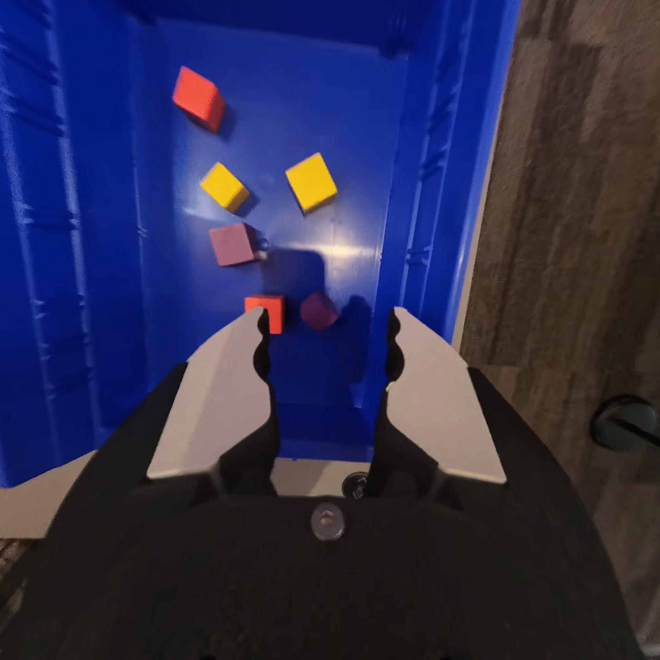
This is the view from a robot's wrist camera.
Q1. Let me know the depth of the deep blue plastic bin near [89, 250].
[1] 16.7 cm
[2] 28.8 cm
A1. 1

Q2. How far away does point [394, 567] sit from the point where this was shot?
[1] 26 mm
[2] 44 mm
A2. 2

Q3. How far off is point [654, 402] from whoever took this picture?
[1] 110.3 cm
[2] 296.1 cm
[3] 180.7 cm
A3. 1

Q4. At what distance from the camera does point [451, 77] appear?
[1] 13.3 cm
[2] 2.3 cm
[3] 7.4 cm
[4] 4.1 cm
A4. 1

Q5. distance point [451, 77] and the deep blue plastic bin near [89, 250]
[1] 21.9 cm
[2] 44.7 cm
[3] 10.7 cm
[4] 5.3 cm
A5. 1

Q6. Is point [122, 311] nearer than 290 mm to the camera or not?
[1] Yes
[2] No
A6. 1

